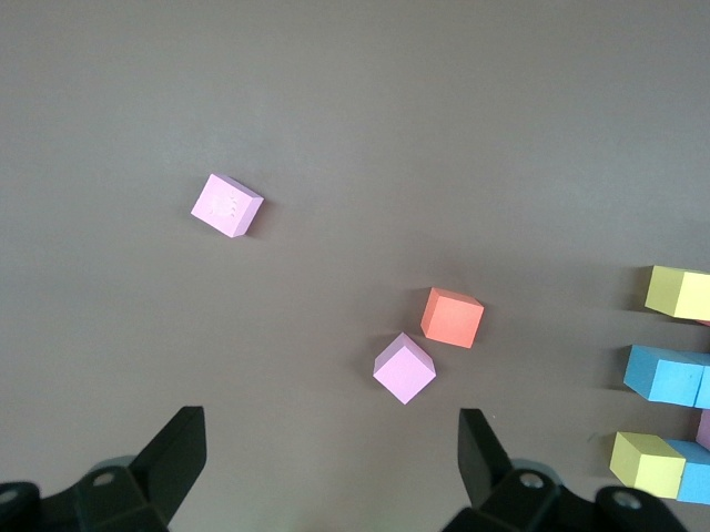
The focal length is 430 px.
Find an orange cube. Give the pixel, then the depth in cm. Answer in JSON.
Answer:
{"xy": [452, 317], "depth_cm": 56.6}

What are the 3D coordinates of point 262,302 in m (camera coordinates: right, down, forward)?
(-0.142, 0.046, 0.636)

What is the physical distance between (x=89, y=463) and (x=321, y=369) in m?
0.41

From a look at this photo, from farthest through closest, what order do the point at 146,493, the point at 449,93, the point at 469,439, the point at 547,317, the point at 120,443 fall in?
the point at 120,443 > the point at 547,317 > the point at 449,93 > the point at 469,439 > the point at 146,493

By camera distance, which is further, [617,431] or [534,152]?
[617,431]

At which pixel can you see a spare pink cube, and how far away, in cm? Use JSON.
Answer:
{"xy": [403, 368], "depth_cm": 57.7}

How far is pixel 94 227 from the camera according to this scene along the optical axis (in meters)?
0.63

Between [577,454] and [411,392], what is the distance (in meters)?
0.30

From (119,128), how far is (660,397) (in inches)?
32.78

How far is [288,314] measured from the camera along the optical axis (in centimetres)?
63.7

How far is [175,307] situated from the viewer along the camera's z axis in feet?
2.11

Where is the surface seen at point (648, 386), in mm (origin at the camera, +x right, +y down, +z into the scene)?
(392, 157, 577)

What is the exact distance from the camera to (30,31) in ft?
1.94

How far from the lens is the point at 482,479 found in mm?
122

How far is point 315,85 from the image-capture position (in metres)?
0.59

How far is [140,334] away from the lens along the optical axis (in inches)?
25.62

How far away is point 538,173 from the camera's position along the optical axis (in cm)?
59.3

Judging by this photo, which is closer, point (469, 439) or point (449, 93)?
point (469, 439)

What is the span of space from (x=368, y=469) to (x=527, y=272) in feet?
1.27
